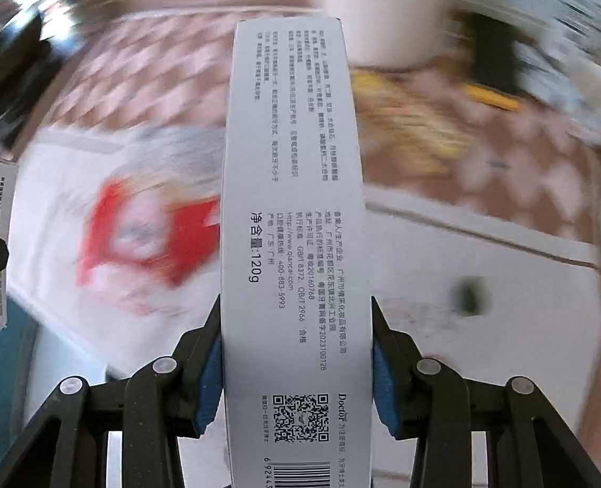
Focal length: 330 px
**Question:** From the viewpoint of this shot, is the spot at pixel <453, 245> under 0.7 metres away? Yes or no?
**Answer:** yes

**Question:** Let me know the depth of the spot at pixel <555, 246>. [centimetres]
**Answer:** 25.6 centimetres

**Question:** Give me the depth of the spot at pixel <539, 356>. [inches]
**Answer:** 9.0 inches

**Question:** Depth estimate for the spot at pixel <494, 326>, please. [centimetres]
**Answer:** 24.5 centimetres

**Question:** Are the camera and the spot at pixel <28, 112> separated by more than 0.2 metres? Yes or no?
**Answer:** yes

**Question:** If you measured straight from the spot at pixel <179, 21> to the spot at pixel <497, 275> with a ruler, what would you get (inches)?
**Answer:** 20.2 inches

